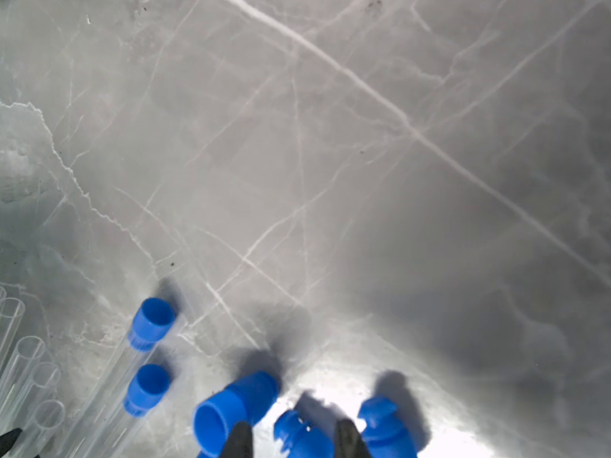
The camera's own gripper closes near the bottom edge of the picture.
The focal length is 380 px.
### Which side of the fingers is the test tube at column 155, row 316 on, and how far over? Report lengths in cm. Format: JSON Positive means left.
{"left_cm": 5.6}

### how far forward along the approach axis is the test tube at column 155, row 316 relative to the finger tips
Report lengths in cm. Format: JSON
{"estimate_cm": 6.6}

